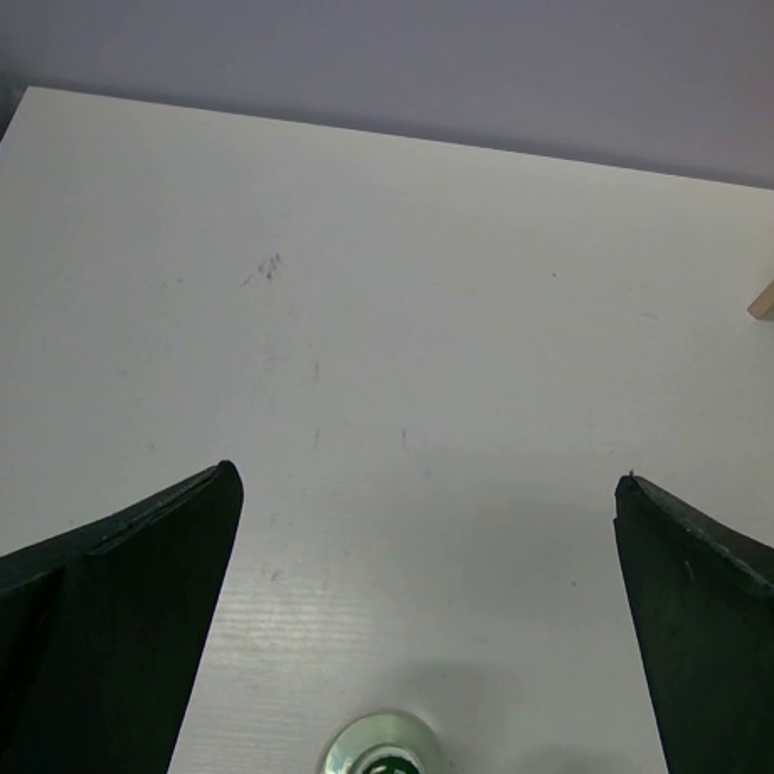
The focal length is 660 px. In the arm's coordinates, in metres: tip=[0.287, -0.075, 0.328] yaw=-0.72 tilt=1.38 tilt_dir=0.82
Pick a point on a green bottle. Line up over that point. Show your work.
Green bottle: pixel (384, 761)
Where the gripper would land: (363, 663)
Gap right in the picture ≈ 0.005 m
Gap up in the picture ≈ -0.056 m
Picture right, in the arm's axes = (cos(yaw), sin(yaw)) = (cos(-0.72), sin(-0.72)) = (0.752, -0.659)
Picture up, in the arm's axes = (-sin(yaw), cos(yaw)) = (0.659, 0.752)
Move = gap right * picture right + gap up * picture up = 0.005 * (0.752, -0.659) + (-0.056) * (0.659, 0.752) = (-0.033, -0.045) m
New position = tip + move = (0.287, -0.075) + (-0.033, -0.045) = (0.254, -0.120) m
Length of the move = sqrt((-0.033)^2 + (-0.045)^2) = 0.056 m
Lined up before moving (within 0.02 m)? 0.056 >= 0.02, so no
